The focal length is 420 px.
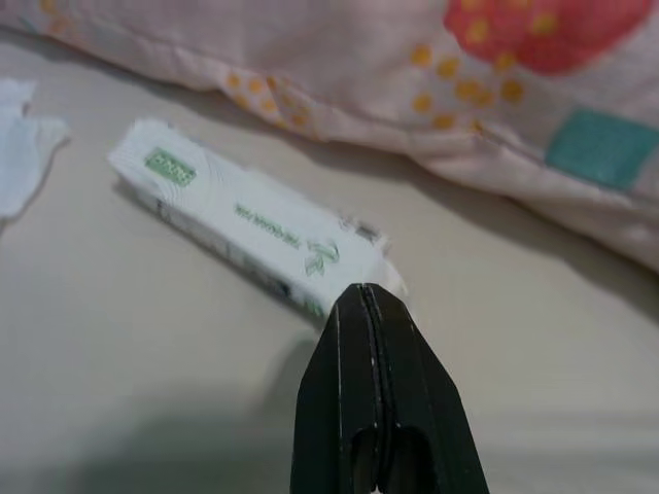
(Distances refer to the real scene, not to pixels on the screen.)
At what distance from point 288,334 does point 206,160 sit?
8.8 centimetres

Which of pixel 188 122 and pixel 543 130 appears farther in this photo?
pixel 188 122

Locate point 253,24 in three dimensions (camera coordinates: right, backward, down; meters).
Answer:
(-0.038, -0.199, -0.106)

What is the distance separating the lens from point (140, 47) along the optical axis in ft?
0.753

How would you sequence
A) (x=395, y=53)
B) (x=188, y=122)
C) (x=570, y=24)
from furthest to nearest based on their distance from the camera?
(x=188, y=122) > (x=395, y=53) > (x=570, y=24)

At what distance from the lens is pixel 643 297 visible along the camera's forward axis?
0.671 feet

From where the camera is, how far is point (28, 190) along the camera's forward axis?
199 mm

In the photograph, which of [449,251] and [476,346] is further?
[449,251]

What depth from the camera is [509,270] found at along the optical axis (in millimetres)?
205

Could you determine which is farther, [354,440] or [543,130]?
[543,130]

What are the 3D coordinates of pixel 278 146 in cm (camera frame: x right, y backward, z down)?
(-3.0, -23.1, -5.5)

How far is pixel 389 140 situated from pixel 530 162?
0.063m

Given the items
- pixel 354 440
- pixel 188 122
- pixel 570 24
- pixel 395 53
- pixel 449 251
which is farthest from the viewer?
pixel 188 122

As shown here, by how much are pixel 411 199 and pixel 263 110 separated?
0.091 m

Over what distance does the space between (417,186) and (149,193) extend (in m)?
0.131

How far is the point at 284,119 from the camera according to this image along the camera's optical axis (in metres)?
0.223

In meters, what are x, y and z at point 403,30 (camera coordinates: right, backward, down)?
(0.028, -0.174, -0.089)

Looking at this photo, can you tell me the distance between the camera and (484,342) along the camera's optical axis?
18.5 cm

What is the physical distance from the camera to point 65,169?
212 mm

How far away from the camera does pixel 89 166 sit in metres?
0.214

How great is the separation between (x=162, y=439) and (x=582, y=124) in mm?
200

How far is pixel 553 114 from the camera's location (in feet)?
0.562

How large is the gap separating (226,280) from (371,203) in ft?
0.268
